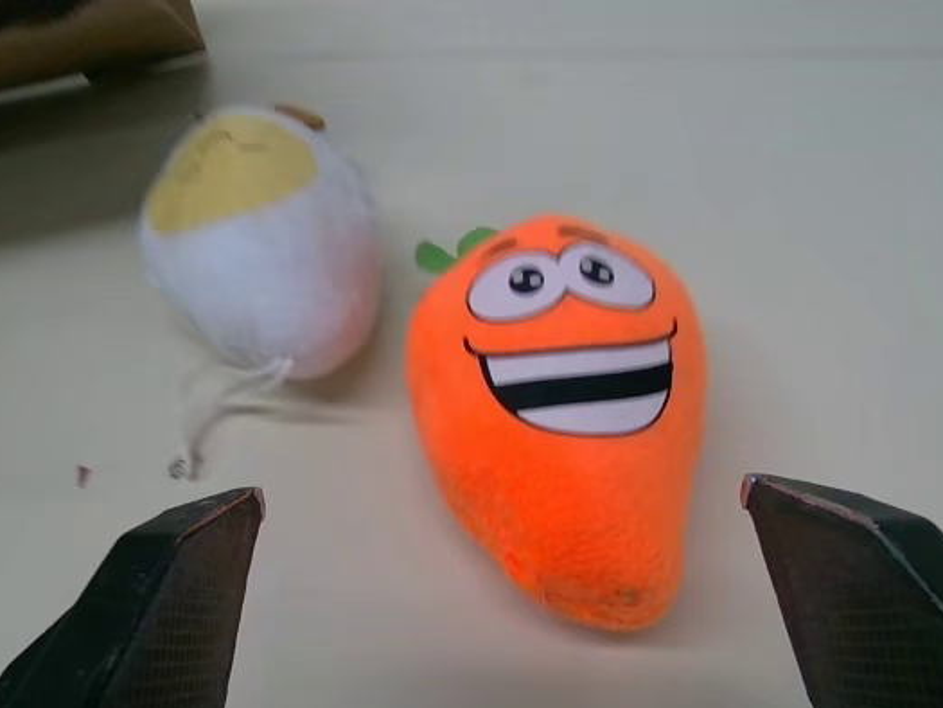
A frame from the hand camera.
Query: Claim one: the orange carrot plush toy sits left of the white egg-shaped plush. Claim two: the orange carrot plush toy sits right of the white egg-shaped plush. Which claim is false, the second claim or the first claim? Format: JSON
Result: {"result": "the first claim"}
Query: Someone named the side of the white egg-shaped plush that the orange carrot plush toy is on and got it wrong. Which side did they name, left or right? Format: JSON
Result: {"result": "left"}
